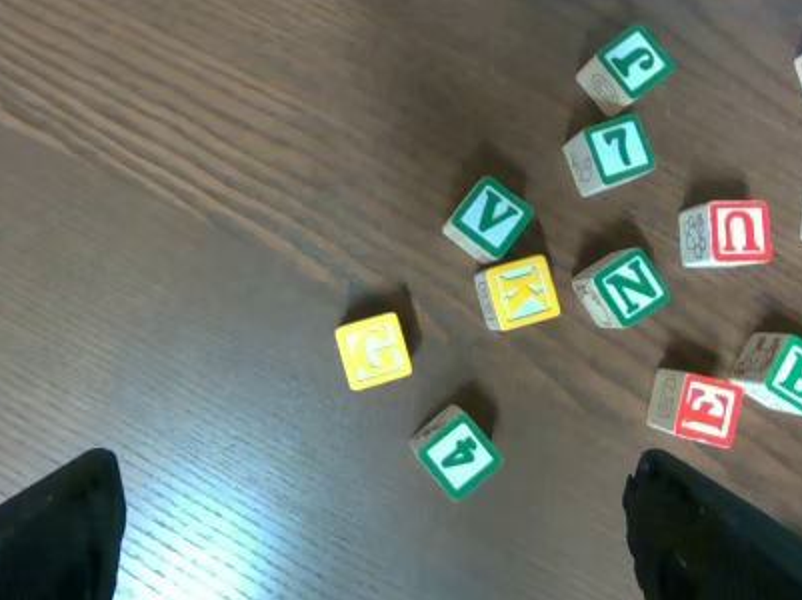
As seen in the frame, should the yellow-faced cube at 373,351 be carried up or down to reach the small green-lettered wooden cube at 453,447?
down

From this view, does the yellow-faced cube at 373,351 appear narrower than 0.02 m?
No.

